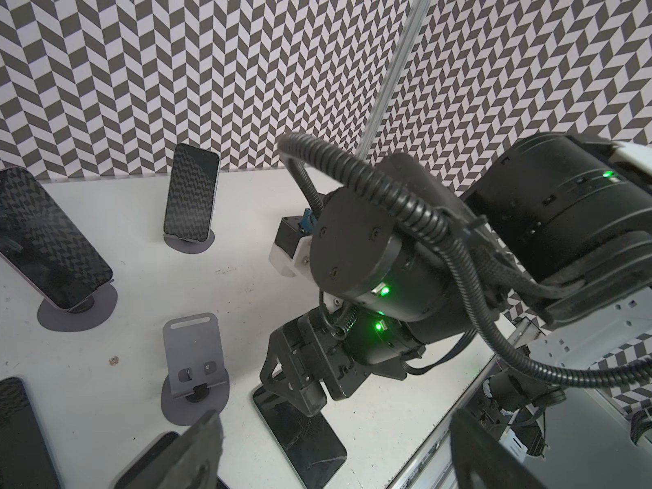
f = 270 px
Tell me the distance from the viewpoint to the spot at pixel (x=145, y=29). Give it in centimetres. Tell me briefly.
About 49.3 cm from the camera.
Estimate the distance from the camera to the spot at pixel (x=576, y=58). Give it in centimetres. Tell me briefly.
About 57.1 cm from the camera.
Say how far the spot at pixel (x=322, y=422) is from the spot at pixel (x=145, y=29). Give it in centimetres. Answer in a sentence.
That's roughly 68.0 cm.
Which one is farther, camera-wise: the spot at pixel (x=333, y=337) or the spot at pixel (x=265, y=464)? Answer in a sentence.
I think the spot at pixel (x=265, y=464).
